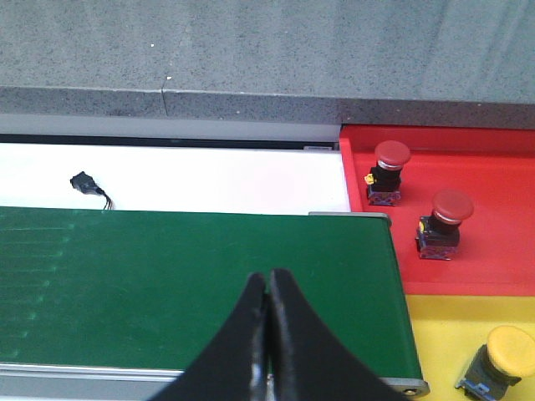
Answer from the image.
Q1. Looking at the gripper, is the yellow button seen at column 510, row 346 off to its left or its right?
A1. Right, I think.

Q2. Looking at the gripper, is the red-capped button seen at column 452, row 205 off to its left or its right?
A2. Right, I think.

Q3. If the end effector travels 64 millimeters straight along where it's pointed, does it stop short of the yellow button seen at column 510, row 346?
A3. yes

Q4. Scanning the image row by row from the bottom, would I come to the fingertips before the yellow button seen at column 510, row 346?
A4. No.

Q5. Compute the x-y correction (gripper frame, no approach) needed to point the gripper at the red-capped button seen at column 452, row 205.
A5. It's 0.178 meters right and 0.080 meters down.

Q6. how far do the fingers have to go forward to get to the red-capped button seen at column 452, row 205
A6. Looks like 0.264 meters.

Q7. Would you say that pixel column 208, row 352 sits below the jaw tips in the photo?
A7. Yes.

